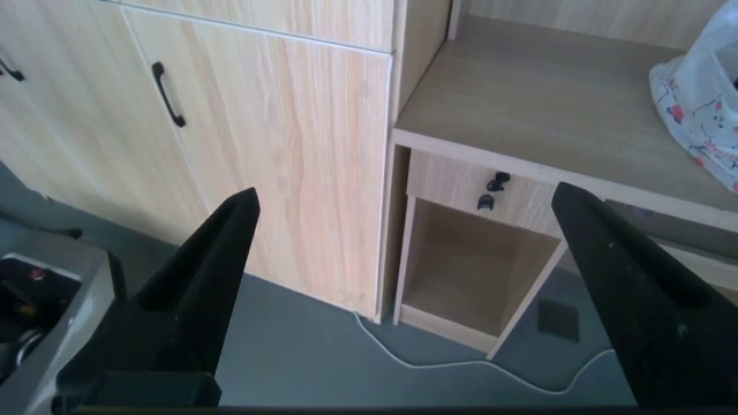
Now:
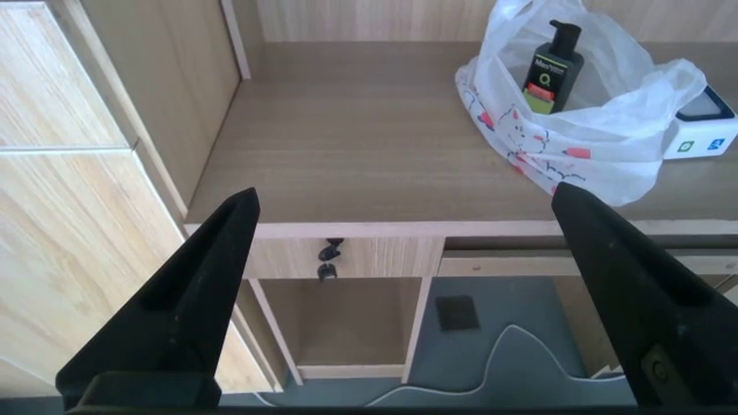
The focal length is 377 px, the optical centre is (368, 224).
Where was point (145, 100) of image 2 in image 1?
[409, 23]
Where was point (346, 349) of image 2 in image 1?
[448, 306]
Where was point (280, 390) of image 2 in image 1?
[378, 321]
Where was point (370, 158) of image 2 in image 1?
[551, 120]
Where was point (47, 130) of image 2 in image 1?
[344, 28]
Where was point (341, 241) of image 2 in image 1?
[507, 180]
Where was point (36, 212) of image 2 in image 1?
[299, 91]
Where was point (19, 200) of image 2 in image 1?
[294, 78]
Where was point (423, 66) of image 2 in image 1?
[615, 60]
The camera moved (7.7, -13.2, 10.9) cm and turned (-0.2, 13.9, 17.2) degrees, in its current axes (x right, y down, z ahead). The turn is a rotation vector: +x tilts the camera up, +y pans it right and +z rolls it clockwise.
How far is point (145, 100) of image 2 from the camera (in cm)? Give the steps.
In image 1: (409, 23)
Lens distortion: small
With the camera's turn undone = (409, 23) rotated by (0.2, -13.9, -17.2) degrees = (255, 27)
Disparity in x = 255 - 145 = 110 px
Pixels from centre = 255 - 368 = -113 px
Depth = (focal length × move right - pixels from centre × move ahead) / disparity = (377 × 7.7 - (-113) × 10.9) / 110 = (2902.9 - (-1231.7)) / 110 = 4134.6 / 110 = 37.6 cm
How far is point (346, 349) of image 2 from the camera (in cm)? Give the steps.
In image 1: (448, 306)
Lens distortion: small
With the camera's turn undone = (448, 306) rotated by (0.2, -13.9, -17.2) degrees = (376, 289)
Disparity in y = 289 - 349 = -60 px
Pixels from centre = 289 - 224 = 65 px
Depth = (focal length × move down - pixels from centre × move ahead) / disparity = (377 × (-13.2) - 65 × 10.9) / (-60) = (-4976.4 - 708.5) / (-60) = -5684.9 / (-60) = 94.7 cm
